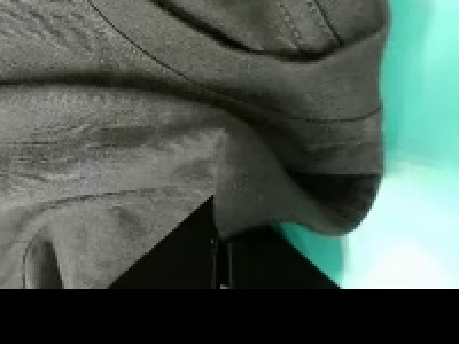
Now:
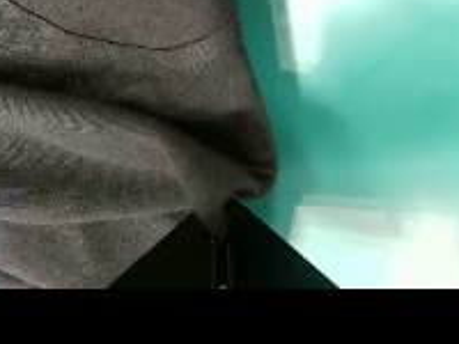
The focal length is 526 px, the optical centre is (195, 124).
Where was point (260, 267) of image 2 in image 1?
on the gripper
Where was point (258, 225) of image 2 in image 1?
on the gripper
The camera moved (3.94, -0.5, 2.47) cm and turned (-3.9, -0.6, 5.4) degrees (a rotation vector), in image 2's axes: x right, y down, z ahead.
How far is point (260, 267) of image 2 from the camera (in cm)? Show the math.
Match in image 1: it moves with the camera, so can't triangulate
Depth by eye: about 11.3 cm
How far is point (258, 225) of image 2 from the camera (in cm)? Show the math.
Match in image 1: it moves with the camera, so can't triangulate
Depth by eye: about 13.5 cm
